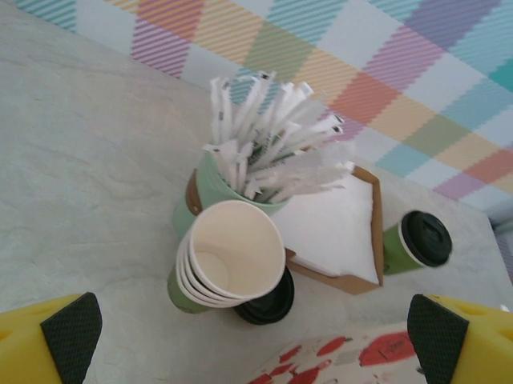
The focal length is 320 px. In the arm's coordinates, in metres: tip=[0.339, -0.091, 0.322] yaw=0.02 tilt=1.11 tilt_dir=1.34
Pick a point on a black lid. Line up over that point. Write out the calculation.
Black lid: pixel (426, 236)
Going straight down, the gripper lands at: (120, 378)
Gap right in the image ≈ 0.361 m
Gap up in the image ≈ 0.175 m
Image right, in the arm's axes = (cos(yaw), sin(yaw)) = (cos(0.02), sin(0.02)) = (1.000, 0.020)
Image up, in the arm's axes = (-sin(yaw), cos(yaw)) = (-0.020, 1.000)
Move = gap right · image right + gap up · image up = 0.361 · (1.000, 0.020) + 0.175 · (-0.020, 1.000) = (0.357, 0.182) m
Goal = tip + move = (0.339, -0.091) + (0.357, 0.182) = (0.696, 0.091) m
Length of the move = √(0.357² + 0.182²) = 0.401 m
Already lined up (within 0.02 m)? 0.401 ≥ 0.02, so no
